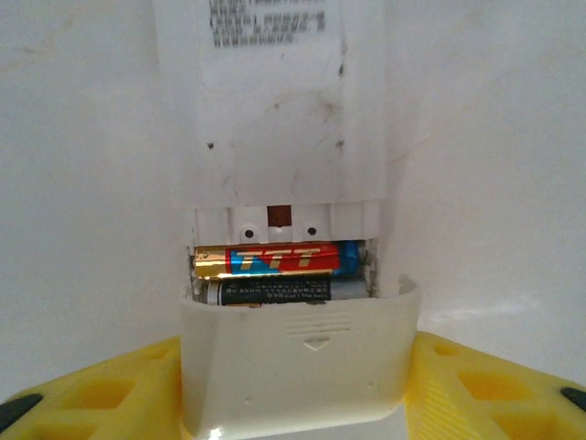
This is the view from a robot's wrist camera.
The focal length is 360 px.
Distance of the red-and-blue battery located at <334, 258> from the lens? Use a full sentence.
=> From the lens, the red-and-blue battery located at <334, 258> is about 8.9 cm away.
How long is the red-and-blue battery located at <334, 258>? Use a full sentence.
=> The actual length of the red-and-blue battery located at <334, 258> is close to 4.1 cm.
